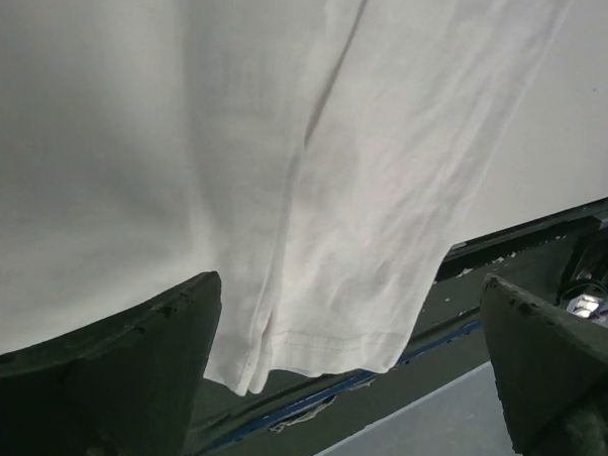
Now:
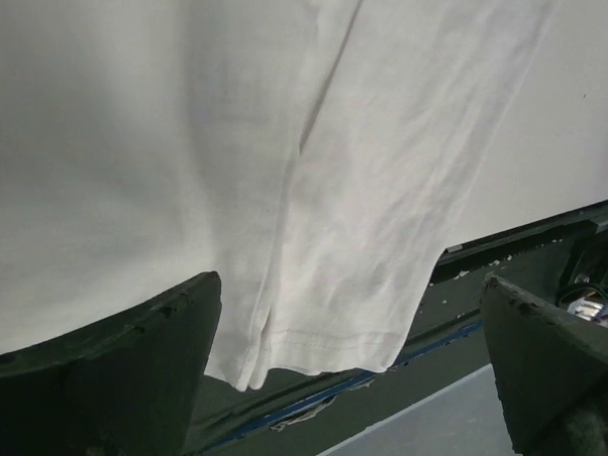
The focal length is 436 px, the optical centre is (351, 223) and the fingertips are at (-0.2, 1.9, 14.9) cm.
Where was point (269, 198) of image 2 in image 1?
[271, 195]
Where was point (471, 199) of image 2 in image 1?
[478, 196]
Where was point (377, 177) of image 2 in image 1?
[383, 173]
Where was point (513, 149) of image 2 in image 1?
[522, 145]
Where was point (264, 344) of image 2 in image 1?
[264, 347]
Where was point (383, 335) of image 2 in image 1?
[386, 335]
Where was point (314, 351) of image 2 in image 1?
[315, 353]
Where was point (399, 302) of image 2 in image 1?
[403, 301]
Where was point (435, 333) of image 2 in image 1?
[437, 331]
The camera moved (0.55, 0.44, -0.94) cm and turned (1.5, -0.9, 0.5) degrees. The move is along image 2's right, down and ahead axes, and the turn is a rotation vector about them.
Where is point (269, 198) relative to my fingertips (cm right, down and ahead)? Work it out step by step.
Same point in image 1: (271, 195)
Lens distortion: small
Without the rotation = (271, 195) rotated by (-1.5, 0.9, -0.5) degrees = (278, 207)
Disparity in x = 278 - 269 = 9 px, too small to triangulate
Depth ~ 18.4 cm
Right of the camera = (x - centre x) * depth / focal length = (269 - 351) * 18.4 / 436 = -3.5 cm
Down from the camera = (y - centre y) * depth / focal length = (198 - 223) * 18.4 / 436 = -1.1 cm
Offset = (right, down, depth) - fingertips = (-3.5, -1.1, 18.4) - (-0.2, 1.9, 14.9) = (-3.3, -3.0, 3.5) cm
Between the fingers? no
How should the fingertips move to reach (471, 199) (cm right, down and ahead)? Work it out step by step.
Same point in image 1: (478, 196)
Lens distortion: small
Without the rotation = (478, 196) rotated by (-1.5, 0.9, -0.5) degrees = (485, 206)
Disparity in x = 485 - 471 = 14 px
Pixels from centre = 485 - 351 = 134 px
Depth = (focal length * move right - pixels from centre * move ahead) / disparity = (436 * 0.55 - 134 * (-0.94)) / 14 = (239.8 - (-125.96)) / 14 = 365.76 / 14 = 26.1 cm
Right of the camera = (x - centre x) * depth / focal length = (471 - 351) * 26.1 / 436 = 7.2 cm
Down from the camera = (y - centre y) * depth / focal length = (199 - 223) * 26.1 / 436 = -1.4 cm
Offset = (right, down, depth) - fingertips = (7.2, -1.4, 26.1) - (-0.2, 1.9, 14.9) = (7.4, -3.3, 11.2) cm
Between the fingers? no
